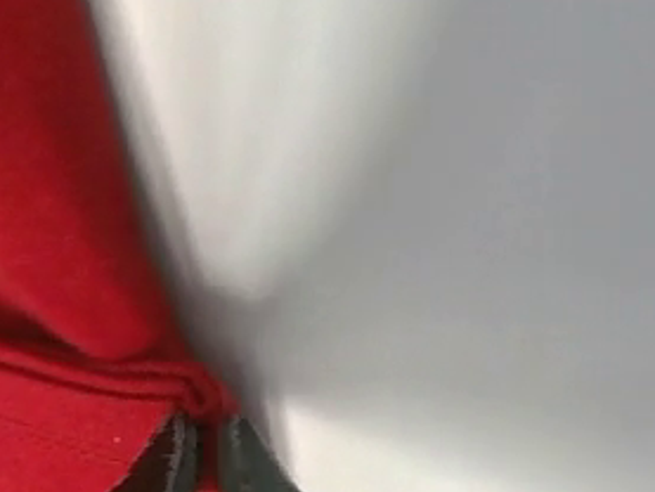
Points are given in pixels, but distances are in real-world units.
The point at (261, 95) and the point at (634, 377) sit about 7.2 cm from each other.
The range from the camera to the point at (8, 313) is 18.3 cm.
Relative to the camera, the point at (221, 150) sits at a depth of 15.6 cm.
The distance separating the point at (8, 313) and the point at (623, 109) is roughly 12.2 cm.
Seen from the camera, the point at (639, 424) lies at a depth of 15.4 cm.
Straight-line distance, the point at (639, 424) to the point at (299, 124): 7.2 cm.
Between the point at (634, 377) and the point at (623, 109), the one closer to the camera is the point at (623, 109).
